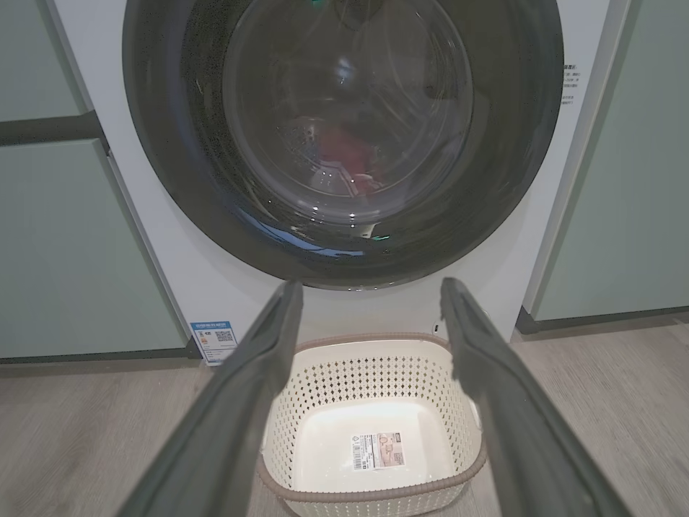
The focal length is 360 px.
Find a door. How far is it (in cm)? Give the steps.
Location: (159, 141)
Edge pixels: (141, 144), (550, 144)
Span in the image = 550 - 141 = 409 px
Actual span ≈ 48.3 cm
Depth = focal length × actual span / span in the image = 360 × 48.3 / 409 = 42.5 cm
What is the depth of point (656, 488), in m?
0.51
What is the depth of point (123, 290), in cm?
55.9
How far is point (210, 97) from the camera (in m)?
0.40
